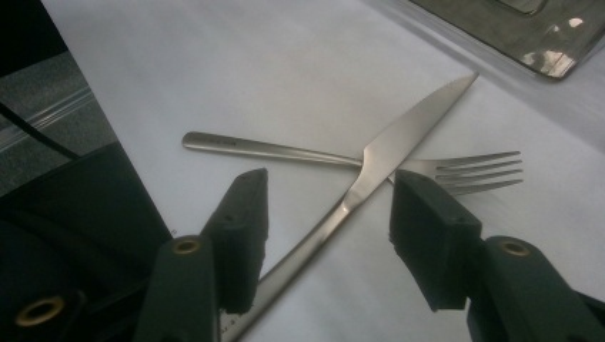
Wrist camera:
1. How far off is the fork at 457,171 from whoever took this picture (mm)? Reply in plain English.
The camera is separated from the fork at 457,171 by 174 mm.
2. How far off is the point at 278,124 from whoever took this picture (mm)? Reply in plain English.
The camera is separated from the point at 278,124 by 204 mm.
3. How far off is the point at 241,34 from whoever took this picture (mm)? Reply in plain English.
The camera is separated from the point at 241,34 by 252 mm.
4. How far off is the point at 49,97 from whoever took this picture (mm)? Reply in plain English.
The camera is separated from the point at 49,97 by 1125 mm.
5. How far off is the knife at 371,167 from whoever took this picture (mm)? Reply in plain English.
The camera is separated from the knife at 371,167 by 179 mm.
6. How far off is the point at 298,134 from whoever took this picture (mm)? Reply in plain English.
The camera is separated from the point at 298,134 by 199 mm.
